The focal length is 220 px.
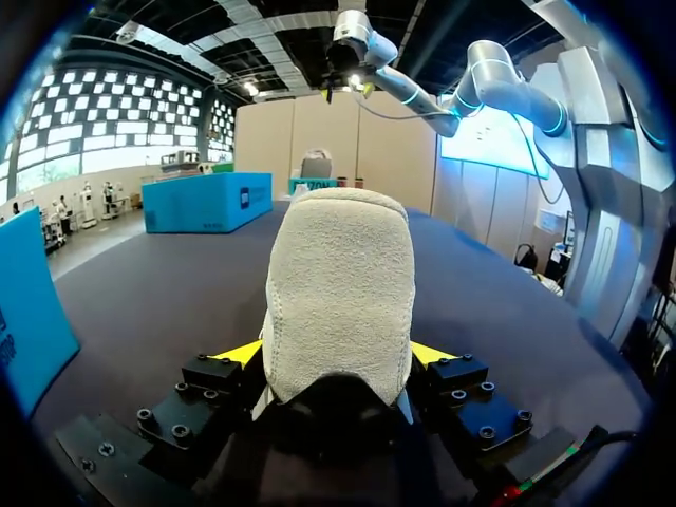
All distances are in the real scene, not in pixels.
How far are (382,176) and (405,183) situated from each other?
9.24 inches

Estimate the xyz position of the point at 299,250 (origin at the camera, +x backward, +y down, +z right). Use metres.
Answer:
(-0.083, -0.003, -0.014)

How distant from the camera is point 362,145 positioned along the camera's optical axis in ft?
6.78

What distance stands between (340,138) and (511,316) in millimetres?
2312

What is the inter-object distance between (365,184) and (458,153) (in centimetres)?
99.4

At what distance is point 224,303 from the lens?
0.21 meters

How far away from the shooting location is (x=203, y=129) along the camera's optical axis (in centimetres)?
489.7

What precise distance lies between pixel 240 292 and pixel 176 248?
0.25m

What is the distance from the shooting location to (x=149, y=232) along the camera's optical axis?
1.540 feet

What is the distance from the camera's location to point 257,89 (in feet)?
16.52

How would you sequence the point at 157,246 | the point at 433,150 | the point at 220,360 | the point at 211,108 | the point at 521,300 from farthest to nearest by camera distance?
1. the point at 211,108
2. the point at 433,150
3. the point at 157,246
4. the point at 521,300
5. the point at 220,360

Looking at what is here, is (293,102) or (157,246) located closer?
(157,246)

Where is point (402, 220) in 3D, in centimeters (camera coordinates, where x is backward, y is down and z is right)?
(-8.9, -1.6, 2.8)

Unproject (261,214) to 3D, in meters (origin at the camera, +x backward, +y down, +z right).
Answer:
(-0.693, -0.143, -0.245)

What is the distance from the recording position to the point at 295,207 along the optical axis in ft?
0.29

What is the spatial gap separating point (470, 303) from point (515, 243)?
106.42 inches

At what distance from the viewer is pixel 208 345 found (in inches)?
6.02

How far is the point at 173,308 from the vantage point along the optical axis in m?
0.19

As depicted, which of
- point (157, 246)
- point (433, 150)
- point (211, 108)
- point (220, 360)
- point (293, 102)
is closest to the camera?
point (220, 360)

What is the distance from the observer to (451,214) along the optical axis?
2.09 m

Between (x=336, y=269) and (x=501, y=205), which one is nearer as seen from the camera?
(x=336, y=269)

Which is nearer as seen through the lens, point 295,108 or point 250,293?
point 250,293

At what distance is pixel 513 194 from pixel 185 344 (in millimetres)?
2889
